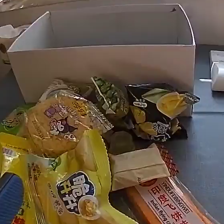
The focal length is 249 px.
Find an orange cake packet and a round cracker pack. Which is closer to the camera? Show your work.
Orange cake packet: at (177, 216), depth ≈ 23.6 cm
Round cracker pack: at (56, 123), depth ≈ 28.6 cm
Depths: 23.6 < 28.6
Closer: orange cake packet
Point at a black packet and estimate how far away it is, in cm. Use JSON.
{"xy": [160, 112], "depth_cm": 30.2}
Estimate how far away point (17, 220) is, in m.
0.233
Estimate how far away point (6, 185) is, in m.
0.095
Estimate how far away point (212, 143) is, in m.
0.327
